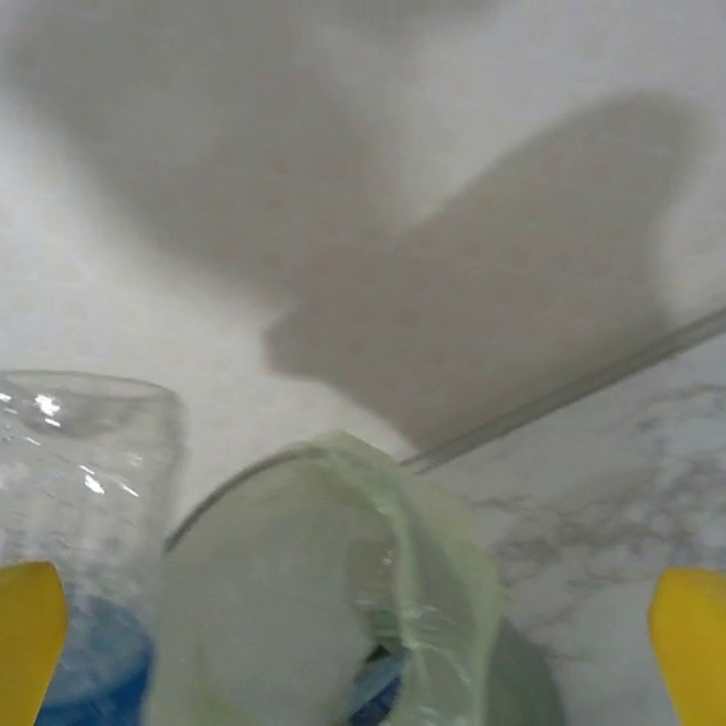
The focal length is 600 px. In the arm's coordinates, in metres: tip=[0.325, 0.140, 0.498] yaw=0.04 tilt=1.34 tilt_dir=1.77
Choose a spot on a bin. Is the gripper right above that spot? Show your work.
Bin: pixel (430, 575)
Going straight down, the gripper lands: below the image
Offset right in the image ≈ -0.080 m
Offset up in the image ≈ 0.116 m
Image right, in the arm's axes = (cos(yaw), sin(yaw)) = (cos(0.04), sin(0.04)) = (0.999, 0.040)
Image up, in the arm's axes = (-sin(yaw), cos(yaw)) = (-0.040, 0.999)
Move = offset right × image right + offset up × image up = -0.080 × (0.999, 0.040) + 0.116 × (-0.040, 0.999) = (-0.085, 0.113) m
New position = tip + move = (0.325, 0.140) + (-0.085, 0.113) = (0.240, 0.253) m
Distance to move = √((-0.085)² + 0.113²) = 0.141 m
Lined up (within 0.02 m)? 0.141 ≥ 0.02, so no
